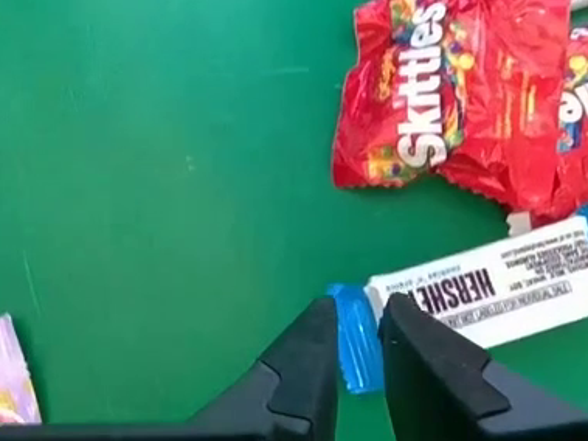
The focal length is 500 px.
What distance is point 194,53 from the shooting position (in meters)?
0.18

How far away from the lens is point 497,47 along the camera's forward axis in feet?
0.54

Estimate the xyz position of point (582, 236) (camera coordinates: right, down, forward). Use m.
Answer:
(0.089, 0.005, 0.151)

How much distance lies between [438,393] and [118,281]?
117mm

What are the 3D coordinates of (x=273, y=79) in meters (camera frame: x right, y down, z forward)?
(-0.007, -0.049, 0.178)

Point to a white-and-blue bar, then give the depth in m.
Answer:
(501, 291), 0.146 m

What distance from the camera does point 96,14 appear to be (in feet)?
0.61

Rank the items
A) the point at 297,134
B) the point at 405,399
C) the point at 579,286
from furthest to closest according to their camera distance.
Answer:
the point at 297,134, the point at 579,286, the point at 405,399

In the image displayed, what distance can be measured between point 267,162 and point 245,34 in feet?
0.17

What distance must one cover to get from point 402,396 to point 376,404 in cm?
6.5

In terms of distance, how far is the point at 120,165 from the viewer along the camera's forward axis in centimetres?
17.0

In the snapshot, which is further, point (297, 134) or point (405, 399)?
point (297, 134)

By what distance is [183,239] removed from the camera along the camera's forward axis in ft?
0.53

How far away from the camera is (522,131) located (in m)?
0.16

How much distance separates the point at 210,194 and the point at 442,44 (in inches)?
3.52

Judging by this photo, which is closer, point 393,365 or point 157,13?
point 393,365

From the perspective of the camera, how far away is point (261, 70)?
0.18 m

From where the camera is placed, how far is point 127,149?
0.562 ft
